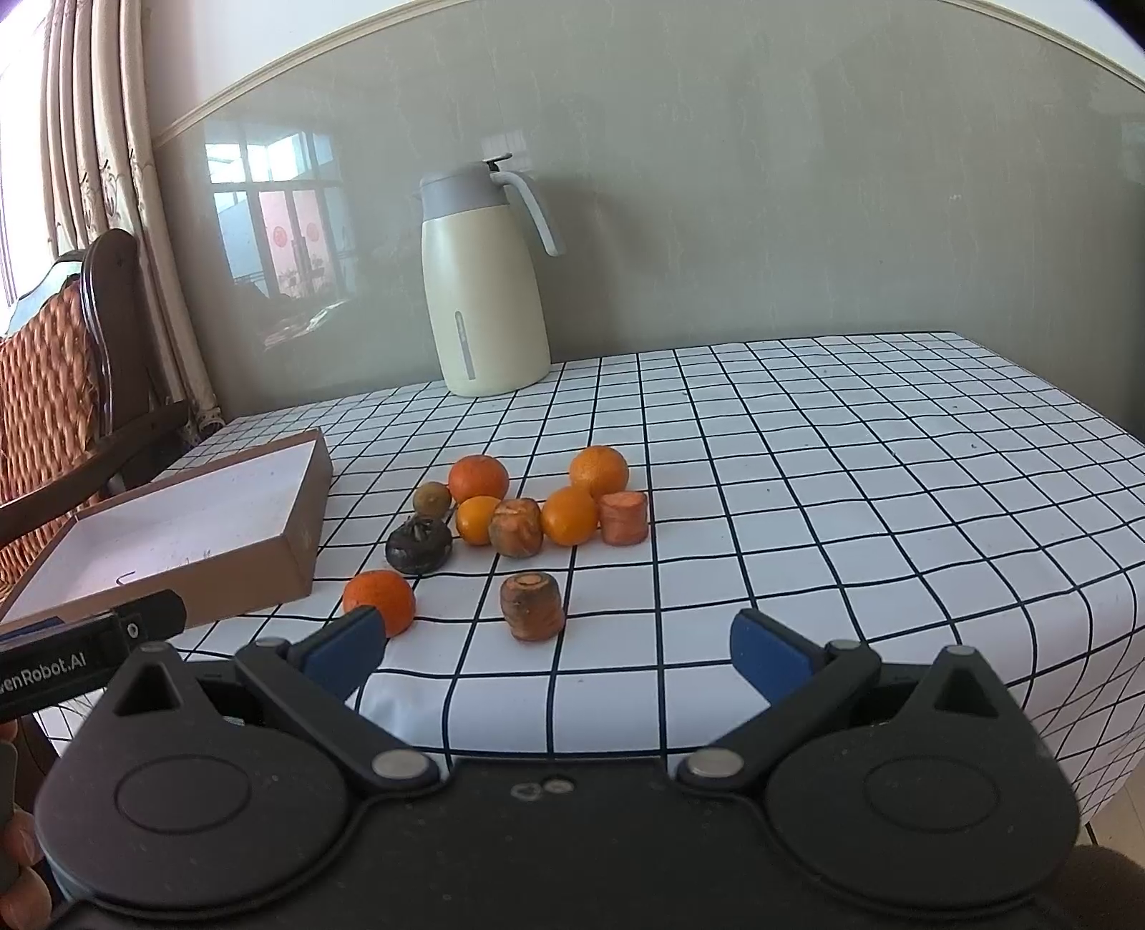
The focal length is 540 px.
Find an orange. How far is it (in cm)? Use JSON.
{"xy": [570, 508], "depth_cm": 31.1}
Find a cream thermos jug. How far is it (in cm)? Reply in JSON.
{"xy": [483, 298], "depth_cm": 56.1}
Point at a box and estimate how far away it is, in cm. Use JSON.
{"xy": [228, 534], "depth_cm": 40.5}
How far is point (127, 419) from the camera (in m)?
0.649
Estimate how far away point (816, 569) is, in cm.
25.8
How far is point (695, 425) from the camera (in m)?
0.450
